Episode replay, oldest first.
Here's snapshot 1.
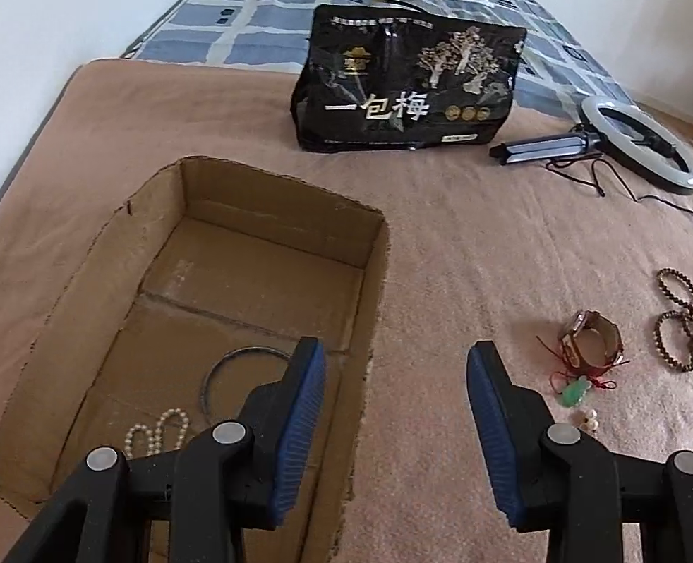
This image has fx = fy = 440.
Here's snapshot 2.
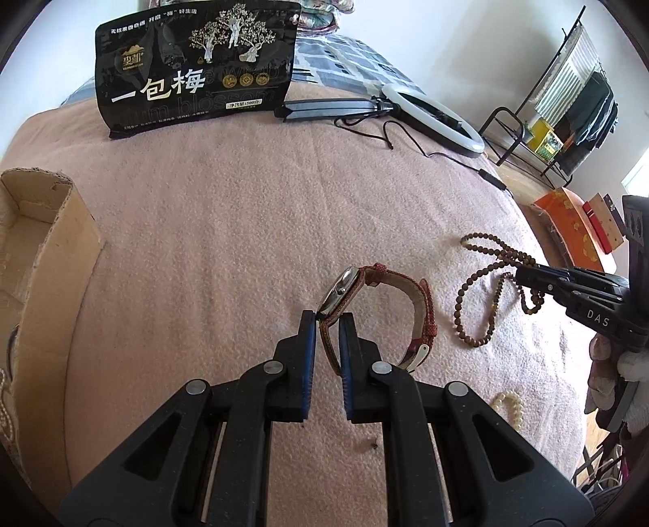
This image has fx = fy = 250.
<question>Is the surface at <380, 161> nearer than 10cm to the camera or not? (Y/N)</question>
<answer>N.</answer>
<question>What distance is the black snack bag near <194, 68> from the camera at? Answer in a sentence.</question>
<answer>The camera sees the black snack bag near <194, 68> at a depth of 18.6cm.</answer>
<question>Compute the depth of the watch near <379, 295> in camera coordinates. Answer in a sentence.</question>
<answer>The photo places the watch near <379, 295> at a depth of 18.5cm.</answer>
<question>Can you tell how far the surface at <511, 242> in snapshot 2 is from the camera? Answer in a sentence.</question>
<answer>The camera is separated from the surface at <511, 242> in snapshot 2 by 28.9cm.</answer>
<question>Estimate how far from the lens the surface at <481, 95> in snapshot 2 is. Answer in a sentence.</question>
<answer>The distance from the camera to the surface at <481, 95> in snapshot 2 is 135.5cm.</answer>
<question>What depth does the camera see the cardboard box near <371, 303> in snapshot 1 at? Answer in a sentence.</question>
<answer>The camera sees the cardboard box near <371, 303> in snapshot 1 at a depth of 26.5cm.</answer>
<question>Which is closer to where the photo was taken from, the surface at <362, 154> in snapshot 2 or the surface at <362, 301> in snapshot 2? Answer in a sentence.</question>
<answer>Comparing how far the surface at <362, 154> in snapshot 2 and the surface at <362, 301> in snapshot 2 are from the camera, the nearer is the surface at <362, 301> in snapshot 2.</answer>
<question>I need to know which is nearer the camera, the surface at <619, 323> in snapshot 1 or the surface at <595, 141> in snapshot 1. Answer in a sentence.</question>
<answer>When the surface at <619, 323> in snapshot 1 and the surface at <595, 141> in snapshot 1 are compared by distance to the camera, the closer is the surface at <619, 323> in snapshot 1.</answer>
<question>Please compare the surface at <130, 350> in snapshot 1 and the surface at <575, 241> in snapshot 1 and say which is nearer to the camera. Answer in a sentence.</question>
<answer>Of the surface at <130, 350> in snapshot 1 and the surface at <575, 241> in snapshot 1, the one in front from the camera's view is the surface at <130, 350> in snapshot 1.</answer>
